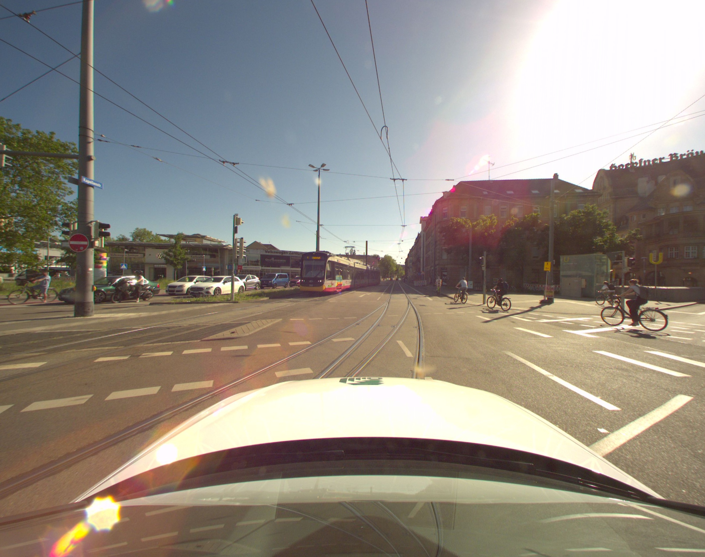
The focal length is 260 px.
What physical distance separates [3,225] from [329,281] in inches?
1297

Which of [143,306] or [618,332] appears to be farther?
[143,306]

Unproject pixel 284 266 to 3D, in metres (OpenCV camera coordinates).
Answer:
(-16.43, -2.24, 59.19)

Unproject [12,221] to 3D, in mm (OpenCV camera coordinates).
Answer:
(-34117, -5439, 26081)

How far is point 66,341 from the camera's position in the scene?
6268mm

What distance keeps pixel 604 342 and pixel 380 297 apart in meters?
15.4

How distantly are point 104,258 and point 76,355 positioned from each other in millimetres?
33316

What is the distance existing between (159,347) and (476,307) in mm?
15173

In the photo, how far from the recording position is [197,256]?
172 feet

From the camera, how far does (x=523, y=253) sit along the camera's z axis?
122 feet

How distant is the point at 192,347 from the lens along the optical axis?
5.79m

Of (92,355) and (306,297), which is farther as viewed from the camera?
(306,297)

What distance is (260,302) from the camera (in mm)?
15668

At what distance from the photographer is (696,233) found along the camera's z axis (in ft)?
126

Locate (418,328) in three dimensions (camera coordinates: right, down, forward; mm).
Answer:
(2009, 1696, 8707)

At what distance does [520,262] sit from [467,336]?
44.3 m

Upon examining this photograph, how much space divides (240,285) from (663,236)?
61569mm

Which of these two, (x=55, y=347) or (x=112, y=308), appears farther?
(x=112, y=308)

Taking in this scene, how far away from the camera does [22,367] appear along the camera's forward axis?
4.52m

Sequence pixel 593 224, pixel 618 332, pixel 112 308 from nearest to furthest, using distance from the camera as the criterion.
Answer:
pixel 618 332
pixel 112 308
pixel 593 224

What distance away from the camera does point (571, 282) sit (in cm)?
2558

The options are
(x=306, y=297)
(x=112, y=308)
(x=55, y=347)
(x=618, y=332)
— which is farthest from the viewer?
(x=306, y=297)

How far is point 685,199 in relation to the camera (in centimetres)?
4351
